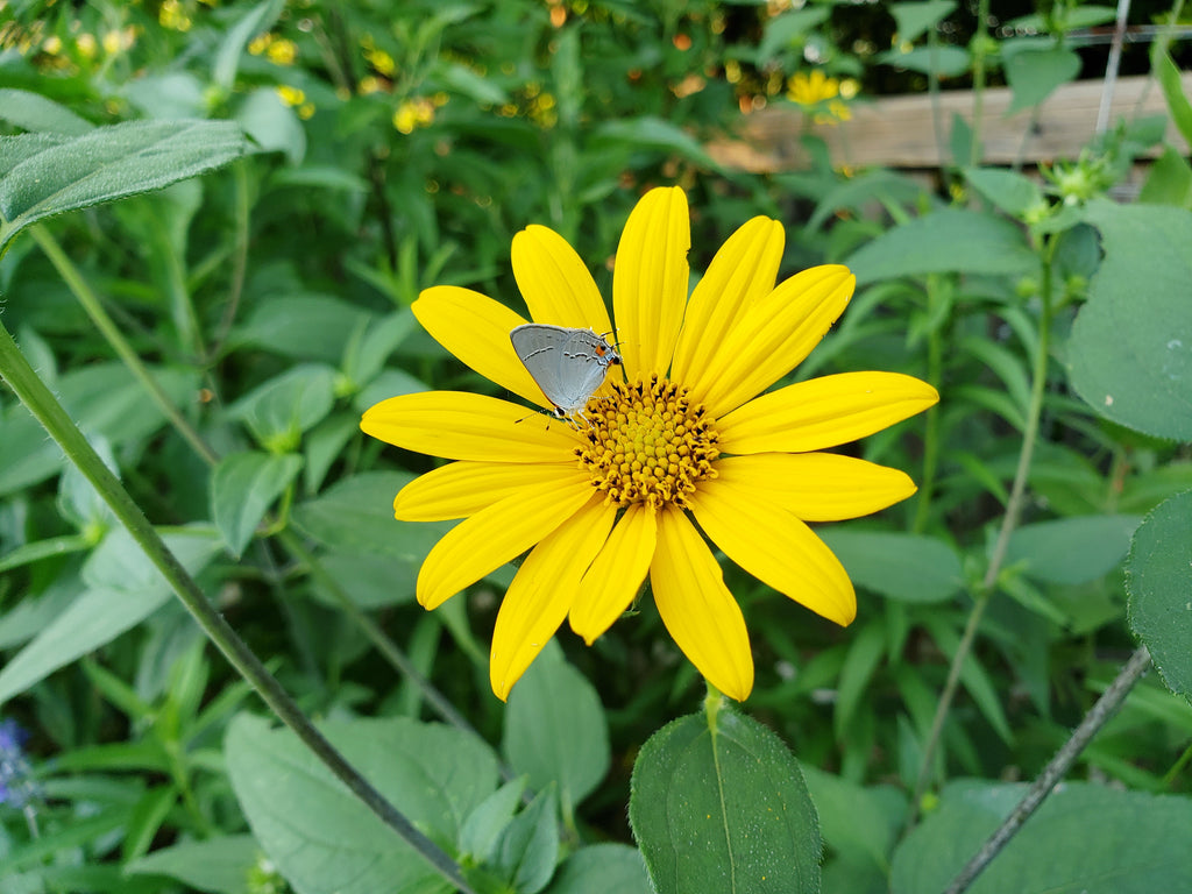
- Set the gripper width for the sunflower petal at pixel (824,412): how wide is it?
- about 0.010 meters
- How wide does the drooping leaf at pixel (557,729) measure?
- about 0.023 meters
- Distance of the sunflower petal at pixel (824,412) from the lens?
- about 0.149 meters
